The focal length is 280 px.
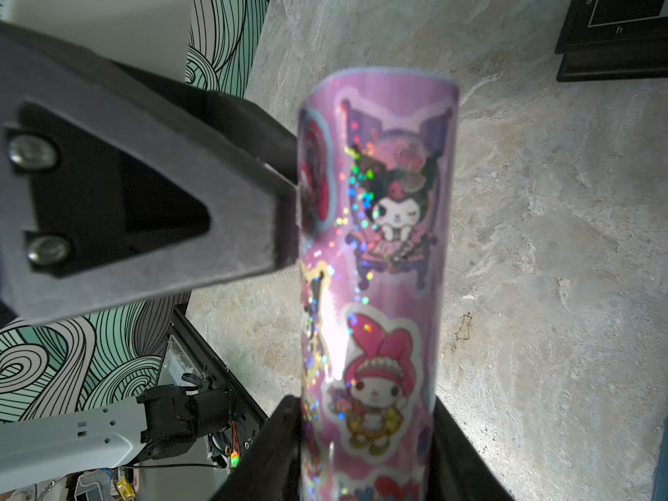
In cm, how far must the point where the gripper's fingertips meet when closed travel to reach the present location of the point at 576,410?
23.6

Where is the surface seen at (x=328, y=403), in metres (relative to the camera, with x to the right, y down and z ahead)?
(-0.001, 0.033, 0.065)

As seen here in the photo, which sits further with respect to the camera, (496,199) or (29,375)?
(29,375)

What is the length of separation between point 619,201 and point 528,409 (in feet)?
0.585

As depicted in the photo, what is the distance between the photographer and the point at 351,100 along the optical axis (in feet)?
0.178

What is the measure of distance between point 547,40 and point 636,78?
81 mm

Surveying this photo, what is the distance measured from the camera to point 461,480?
6.0 centimetres

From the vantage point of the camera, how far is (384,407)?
0.201 feet

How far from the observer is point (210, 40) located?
1.959 feet

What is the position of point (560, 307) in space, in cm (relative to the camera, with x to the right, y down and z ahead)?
(19.5, 4.6, 22.8)

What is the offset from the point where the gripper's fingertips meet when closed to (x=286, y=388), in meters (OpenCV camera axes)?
(-0.077, 0.143, 0.336)

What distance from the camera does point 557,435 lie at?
0.222 m

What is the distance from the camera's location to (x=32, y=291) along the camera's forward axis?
7.7cm

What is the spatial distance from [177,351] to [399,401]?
0.740 m

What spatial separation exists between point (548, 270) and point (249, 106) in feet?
0.866

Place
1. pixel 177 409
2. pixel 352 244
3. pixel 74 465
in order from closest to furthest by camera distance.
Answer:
pixel 352 244 < pixel 74 465 < pixel 177 409

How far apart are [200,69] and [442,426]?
731mm

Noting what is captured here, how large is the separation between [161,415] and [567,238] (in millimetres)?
543

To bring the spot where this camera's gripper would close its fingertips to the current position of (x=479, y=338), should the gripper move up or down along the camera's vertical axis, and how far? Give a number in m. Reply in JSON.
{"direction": "down", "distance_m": 0.031}

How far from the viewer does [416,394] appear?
62mm

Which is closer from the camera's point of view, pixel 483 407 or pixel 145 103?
pixel 145 103

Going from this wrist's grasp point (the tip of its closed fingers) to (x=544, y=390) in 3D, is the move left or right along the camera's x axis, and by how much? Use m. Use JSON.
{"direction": "right", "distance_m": 0.174}

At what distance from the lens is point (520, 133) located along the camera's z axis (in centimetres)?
25.8

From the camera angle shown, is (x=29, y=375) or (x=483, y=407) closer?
(x=483, y=407)

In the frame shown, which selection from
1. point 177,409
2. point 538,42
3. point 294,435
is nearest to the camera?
point 294,435

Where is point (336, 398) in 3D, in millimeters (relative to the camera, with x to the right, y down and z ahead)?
(1, 31, 64)

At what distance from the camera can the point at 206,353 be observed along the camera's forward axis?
1.923ft
